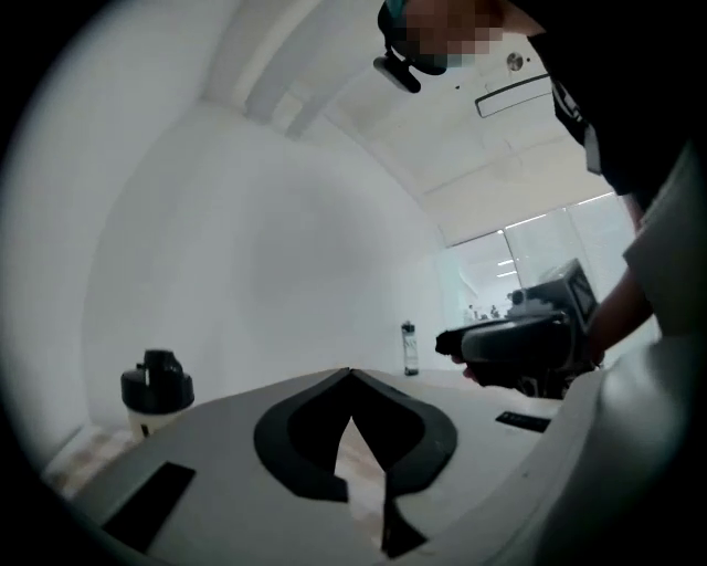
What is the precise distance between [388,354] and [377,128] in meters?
1.84

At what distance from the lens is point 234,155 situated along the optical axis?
1.437ft

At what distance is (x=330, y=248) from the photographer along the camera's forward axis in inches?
26.41

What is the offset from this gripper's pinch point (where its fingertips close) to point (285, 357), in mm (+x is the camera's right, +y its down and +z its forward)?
(-202, 164, 328)

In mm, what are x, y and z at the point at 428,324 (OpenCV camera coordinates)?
(549, 308, 1137)

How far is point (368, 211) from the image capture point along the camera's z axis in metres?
0.95

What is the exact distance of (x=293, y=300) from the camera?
0.50 m

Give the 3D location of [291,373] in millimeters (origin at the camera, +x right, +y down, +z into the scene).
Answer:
(-180, 265, 434)

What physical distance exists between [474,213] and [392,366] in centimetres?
220.4

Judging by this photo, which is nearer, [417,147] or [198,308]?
[198,308]

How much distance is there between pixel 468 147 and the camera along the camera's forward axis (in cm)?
139.0

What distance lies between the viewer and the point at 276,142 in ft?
1.92

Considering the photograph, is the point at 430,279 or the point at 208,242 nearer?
the point at 208,242

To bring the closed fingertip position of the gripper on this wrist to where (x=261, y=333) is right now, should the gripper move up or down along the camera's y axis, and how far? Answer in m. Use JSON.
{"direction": "down", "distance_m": 0.085}

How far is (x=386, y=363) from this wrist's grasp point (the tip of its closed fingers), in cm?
71.1

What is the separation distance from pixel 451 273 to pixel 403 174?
1.37 m

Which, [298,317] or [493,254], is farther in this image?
[493,254]

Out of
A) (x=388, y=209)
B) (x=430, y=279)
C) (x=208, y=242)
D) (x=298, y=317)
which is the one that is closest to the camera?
(x=208, y=242)

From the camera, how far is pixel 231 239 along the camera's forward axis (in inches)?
15.97

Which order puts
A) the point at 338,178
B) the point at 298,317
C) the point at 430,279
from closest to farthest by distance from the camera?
the point at 298,317, the point at 338,178, the point at 430,279

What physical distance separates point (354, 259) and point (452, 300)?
1.52 m

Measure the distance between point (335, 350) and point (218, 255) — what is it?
472 mm

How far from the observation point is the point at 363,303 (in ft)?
2.38

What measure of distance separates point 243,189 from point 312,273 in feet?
1.23

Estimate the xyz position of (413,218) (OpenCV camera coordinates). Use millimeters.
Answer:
(593, -628, 1514)

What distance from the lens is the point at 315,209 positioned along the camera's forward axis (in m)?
0.66

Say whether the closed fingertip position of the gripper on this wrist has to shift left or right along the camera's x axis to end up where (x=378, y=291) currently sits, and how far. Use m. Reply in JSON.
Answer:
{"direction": "right", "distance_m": 0.119}
